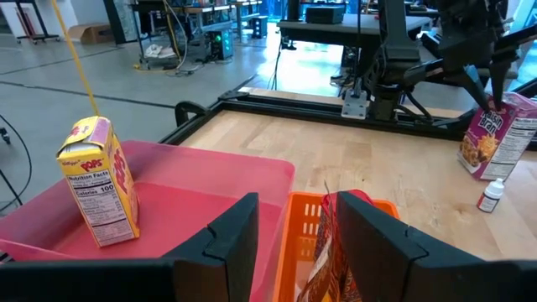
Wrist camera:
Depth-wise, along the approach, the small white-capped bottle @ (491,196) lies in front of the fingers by 20.9 centimetres.
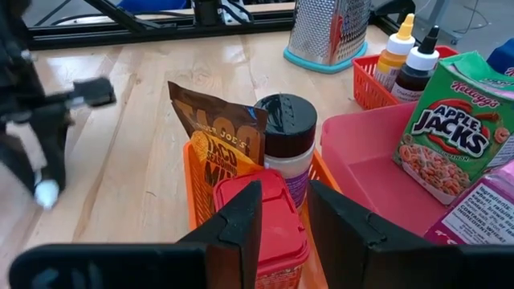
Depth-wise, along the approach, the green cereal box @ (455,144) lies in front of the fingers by 11.0 centimetres.
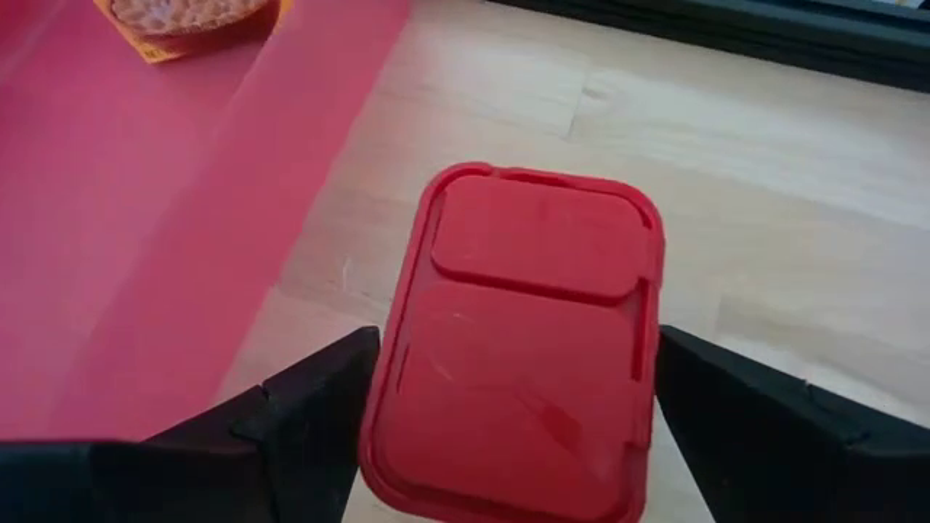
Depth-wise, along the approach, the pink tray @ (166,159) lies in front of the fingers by 10.8 centimetres.
